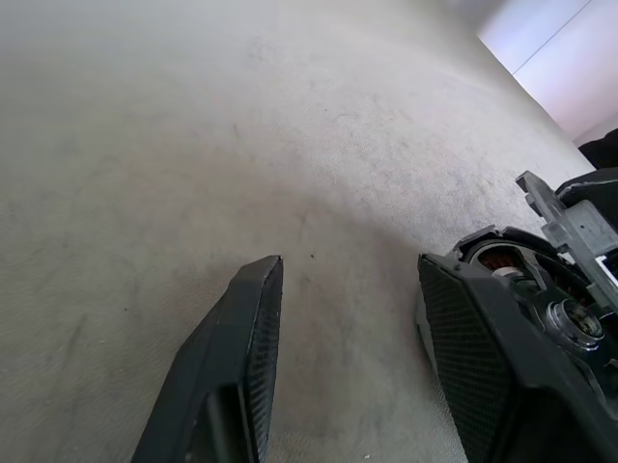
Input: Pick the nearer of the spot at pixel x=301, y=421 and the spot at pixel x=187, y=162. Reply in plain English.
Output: Of the spot at pixel x=301, y=421 and the spot at pixel x=187, y=162, the camera is closer to the spot at pixel x=301, y=421.
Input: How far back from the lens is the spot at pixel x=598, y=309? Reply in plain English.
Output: From the viewpoint of this photo, the spot at pixel x=598, y=309 is 12.2 cm away.
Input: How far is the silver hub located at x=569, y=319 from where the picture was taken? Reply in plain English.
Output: The distance between the camera and the silver hub located at x=569, y=319 comes out to 12.0 cm.
